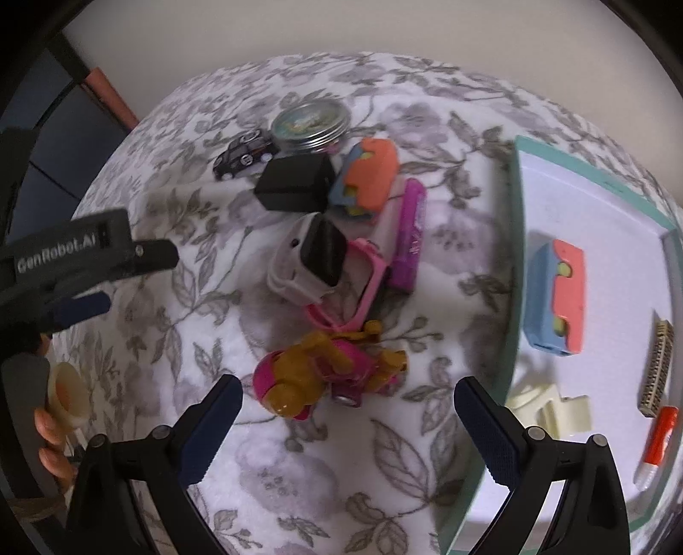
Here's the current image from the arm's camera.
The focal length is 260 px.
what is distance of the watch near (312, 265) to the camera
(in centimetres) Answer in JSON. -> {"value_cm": 13.0}
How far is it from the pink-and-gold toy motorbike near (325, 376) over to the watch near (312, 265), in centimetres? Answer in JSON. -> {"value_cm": 5.5}
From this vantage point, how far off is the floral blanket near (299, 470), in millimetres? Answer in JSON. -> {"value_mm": 137}
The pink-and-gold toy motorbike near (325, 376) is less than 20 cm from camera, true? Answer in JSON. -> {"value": true}
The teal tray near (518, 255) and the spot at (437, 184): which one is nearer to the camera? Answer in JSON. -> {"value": "teal tray near (518, 255)"}
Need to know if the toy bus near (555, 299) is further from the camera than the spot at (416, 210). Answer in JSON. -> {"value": false}
